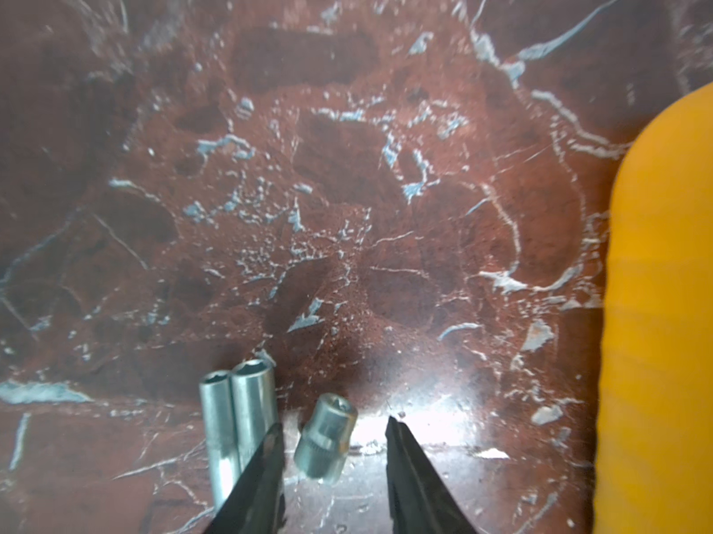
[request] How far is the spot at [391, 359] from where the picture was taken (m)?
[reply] 0.120 m.
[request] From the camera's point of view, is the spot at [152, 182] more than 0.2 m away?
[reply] No.
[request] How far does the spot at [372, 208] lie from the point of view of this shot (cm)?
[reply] 11.5 cm.
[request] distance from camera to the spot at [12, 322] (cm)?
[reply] 10.1 cm.
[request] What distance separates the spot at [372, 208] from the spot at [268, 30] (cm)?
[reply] 7.0 cm.
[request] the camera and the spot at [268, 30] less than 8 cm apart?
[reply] No.
